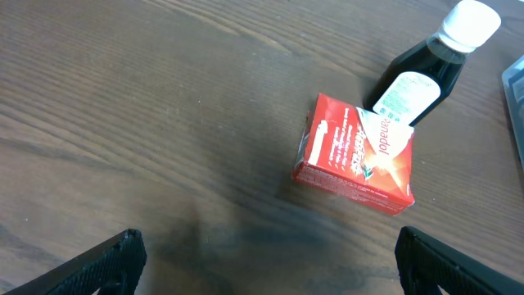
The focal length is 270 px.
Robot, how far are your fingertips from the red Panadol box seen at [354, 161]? About 12.2 cm.
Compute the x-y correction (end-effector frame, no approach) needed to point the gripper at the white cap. Right by 13.8 cm, up by 7.1 cm.
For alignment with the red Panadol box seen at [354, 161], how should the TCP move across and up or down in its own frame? Right by 6.7 cm, down by 2.2 cm.
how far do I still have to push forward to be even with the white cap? About 12.2 cm.
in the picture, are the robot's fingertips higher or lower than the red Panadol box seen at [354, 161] Lower.
